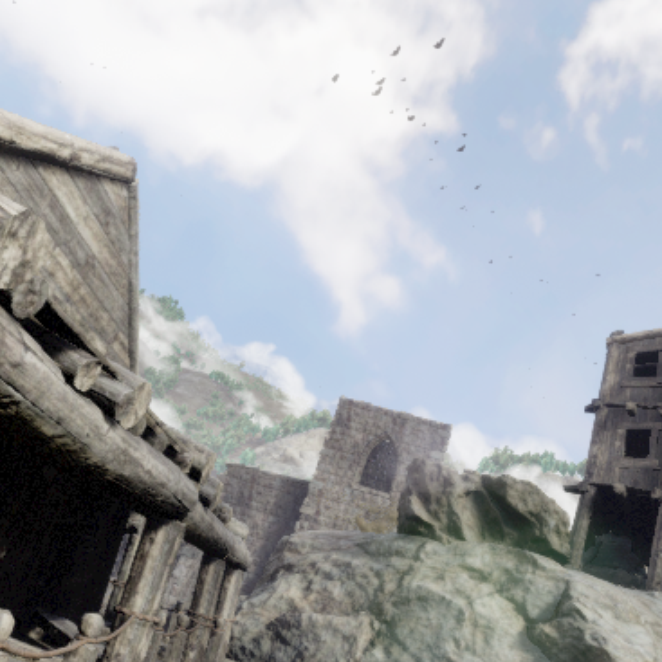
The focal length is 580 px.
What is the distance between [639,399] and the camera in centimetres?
1713

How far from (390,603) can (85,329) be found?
806 centimetres

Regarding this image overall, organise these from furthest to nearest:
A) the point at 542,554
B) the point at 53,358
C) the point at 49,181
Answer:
the point at 542,554, the point at 49,181, the point at 53,358

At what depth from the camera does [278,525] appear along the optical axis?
2869cm

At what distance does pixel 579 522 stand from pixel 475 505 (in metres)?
4.51

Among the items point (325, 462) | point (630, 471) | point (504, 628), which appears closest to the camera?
point (504, 628)

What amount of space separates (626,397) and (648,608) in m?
8.46

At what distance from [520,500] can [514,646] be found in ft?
12.4

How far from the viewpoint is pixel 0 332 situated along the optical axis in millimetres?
3221

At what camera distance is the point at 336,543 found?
602 inches

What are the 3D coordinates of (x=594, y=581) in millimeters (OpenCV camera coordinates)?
(5277, 5036, 10598)

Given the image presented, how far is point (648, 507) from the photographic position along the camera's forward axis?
53.8 feet

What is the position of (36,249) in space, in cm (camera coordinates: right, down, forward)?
(-155, -41, 338)

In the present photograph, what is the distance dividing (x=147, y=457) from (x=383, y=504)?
2343cm

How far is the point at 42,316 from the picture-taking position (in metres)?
4.41

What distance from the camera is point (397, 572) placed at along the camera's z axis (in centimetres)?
1261

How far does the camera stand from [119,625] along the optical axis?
621 cm

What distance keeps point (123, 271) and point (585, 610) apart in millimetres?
9616

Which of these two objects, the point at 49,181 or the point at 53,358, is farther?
the point at 49,181

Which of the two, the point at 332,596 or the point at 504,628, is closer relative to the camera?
the point at 504,628

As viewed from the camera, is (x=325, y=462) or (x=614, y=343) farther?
(x=325, y=462)

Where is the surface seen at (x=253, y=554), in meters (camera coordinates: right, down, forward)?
(-3.63, 11.09, 28.15)

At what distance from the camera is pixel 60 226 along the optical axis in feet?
25.4
